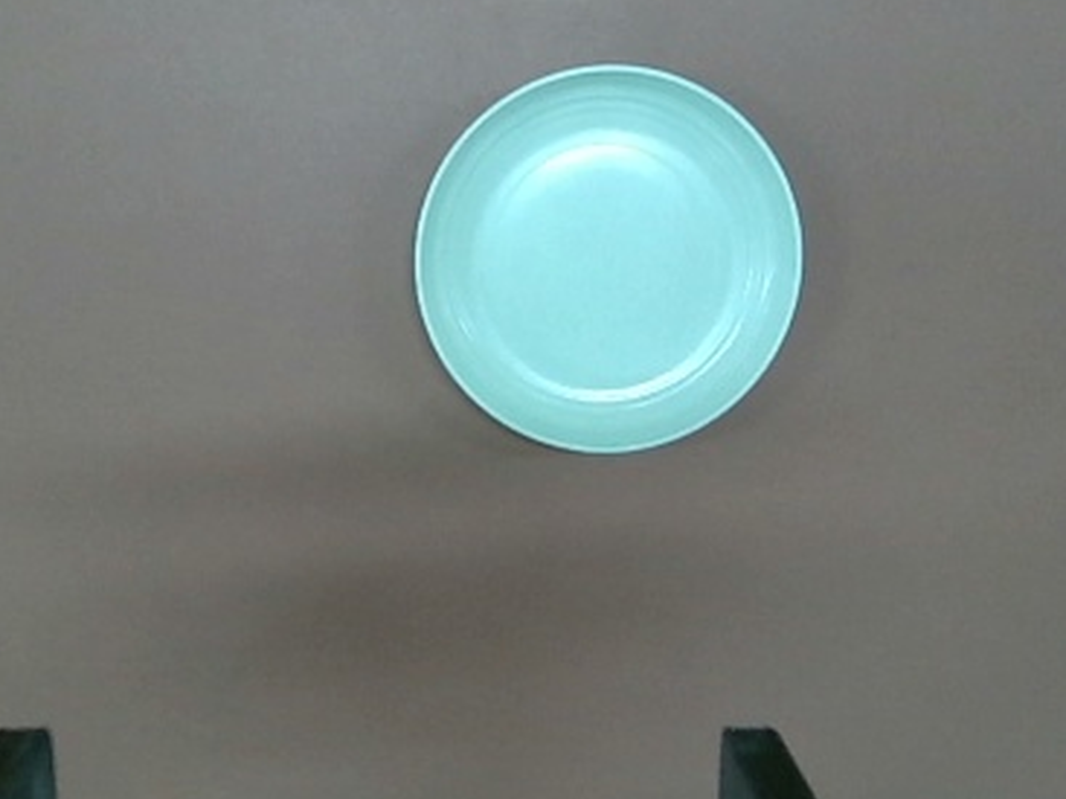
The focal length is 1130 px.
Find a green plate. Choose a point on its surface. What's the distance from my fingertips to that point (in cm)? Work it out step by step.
Where the fingertips would meet: pixel (391, 752), depth ≈ 16.4 cm
Green plate: pixel (611, 228), depth ≈ 59.0 cm
Forward = object depth - fingertip depth = 59.0 - 16.4 = 42.6 cm
Right of the fingertips ≈ 8.8 cm
Down from the fingertips ≈ -11.4 cm
Total distance = √(forward² + right² + down²) = √(42.6² + 8.8² + (-11.4)²) = 45.0 cm
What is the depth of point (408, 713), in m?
0.628
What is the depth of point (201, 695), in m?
0.623
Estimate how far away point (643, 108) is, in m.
0.575
